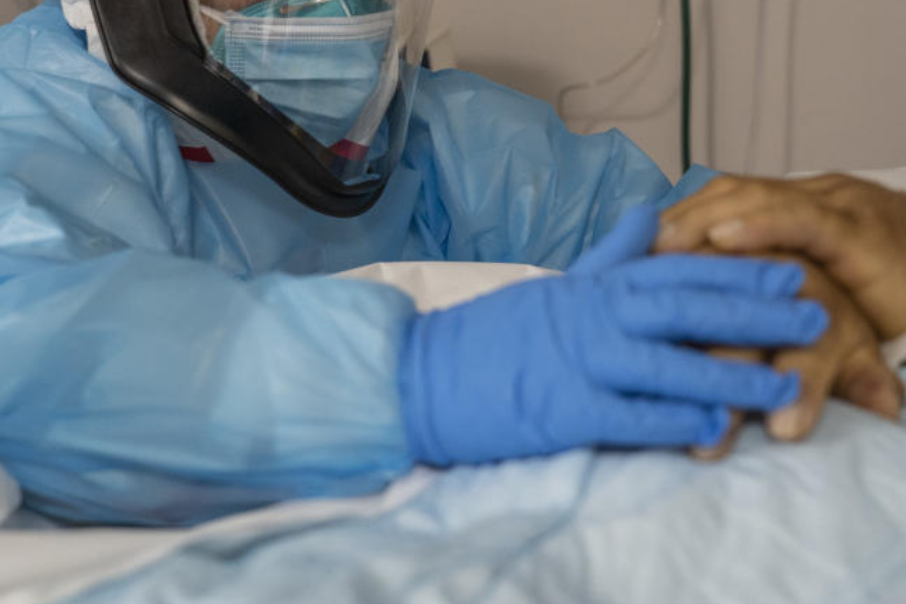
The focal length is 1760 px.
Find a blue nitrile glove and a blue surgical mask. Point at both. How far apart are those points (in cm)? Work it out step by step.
Blue nitrile glove: pixel (601, 354), depth ≈ 80.4 cm
Blue surgical mask: pixel (311, 55), depth ≈ 112.1 cm
Offset in the image plane ≈ 23.0 cm
Depth offset = 112.1 - 80.4 = 31.7 cm
Straight-line distance = √(offset in the image plane² + depth offset²) = √(23.0² + 31.7²) = 39.2 cm
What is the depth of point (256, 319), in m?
0.859
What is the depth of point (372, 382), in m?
0.838
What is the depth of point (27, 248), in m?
0.948
